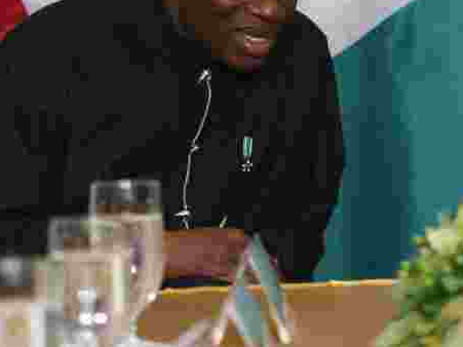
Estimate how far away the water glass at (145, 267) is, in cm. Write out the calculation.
Edge pixels: (121, 179), (134, 336)
Physical span ≈ 15.7 cm
Span in the image = sqrt((134 - 121)^2 + (336 - 179)^2) = 158 px
Focal length ≈ 2640 px
Depth = focal length * physical span / span in the image = 2640 * 15.7 / 158 = 262.3 cm
